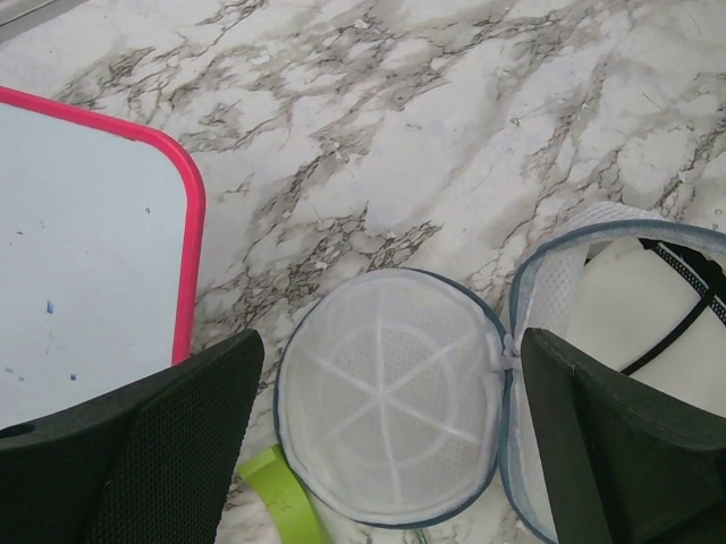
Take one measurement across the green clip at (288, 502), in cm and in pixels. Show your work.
Actual size ≈ 2.5 cm
Edge pixels: (270, 513), (305, 493)
Size in pixels = √((305 − 270)² + (513 − 493)²) = 40 px
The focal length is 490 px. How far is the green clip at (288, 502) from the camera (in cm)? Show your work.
Depth = focal length × actual size ÷ size in pixels = 490 × 2.5 ÷ 40 = 30.6 cm
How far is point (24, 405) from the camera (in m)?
0.230
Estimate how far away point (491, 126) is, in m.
0.379
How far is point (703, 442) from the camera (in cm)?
6.4
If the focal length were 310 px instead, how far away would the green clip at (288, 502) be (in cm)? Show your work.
Depth = focal length × actual size ÷ size in pixels = 310 × 2.5 ÷ 40 = 19.4 cm
